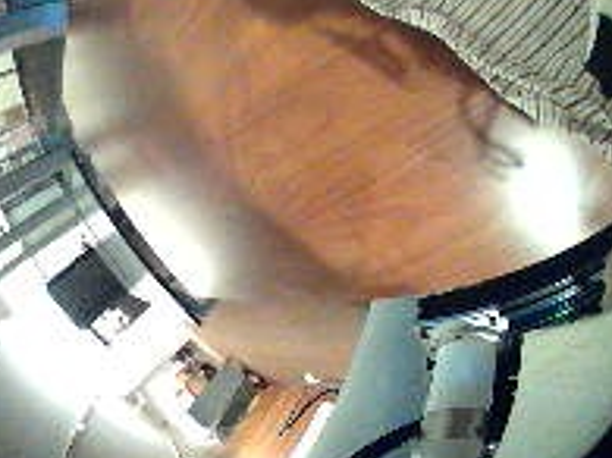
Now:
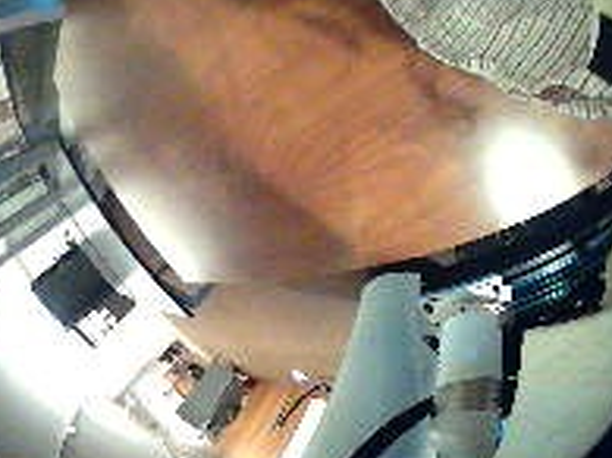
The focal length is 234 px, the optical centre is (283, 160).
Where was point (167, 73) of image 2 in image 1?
[159, 104]
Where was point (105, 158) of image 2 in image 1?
[110, 171]
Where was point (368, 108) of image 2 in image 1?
[352, 152]
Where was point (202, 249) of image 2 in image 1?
[203, 266]
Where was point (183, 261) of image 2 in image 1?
[189, 272]
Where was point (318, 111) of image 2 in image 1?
[301, 153]
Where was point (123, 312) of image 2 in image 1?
[137, 312]
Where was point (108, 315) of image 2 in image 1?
[121, 316]
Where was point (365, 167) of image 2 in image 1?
[351, 210]
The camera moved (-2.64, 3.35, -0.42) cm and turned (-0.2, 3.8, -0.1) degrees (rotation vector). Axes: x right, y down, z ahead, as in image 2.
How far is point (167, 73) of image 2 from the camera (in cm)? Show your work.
In image 1: (159, 104)
Lens distortion: too large to triangulate
Depth by eye ≈ 24.0 cm
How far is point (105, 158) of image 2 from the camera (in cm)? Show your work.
In image 1: (110, 171)
Lens distortion: too large to triangulate
Depth by eye ≈ 40.9 cm
